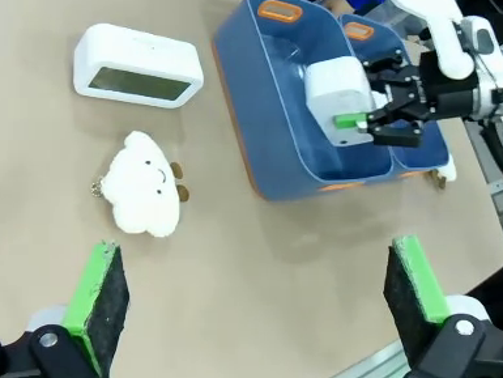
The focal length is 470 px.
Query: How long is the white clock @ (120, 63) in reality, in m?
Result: Maybe 0.141 m.
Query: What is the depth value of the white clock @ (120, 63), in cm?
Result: The white clock @ (120, 63) sits about 45.2 cm away.
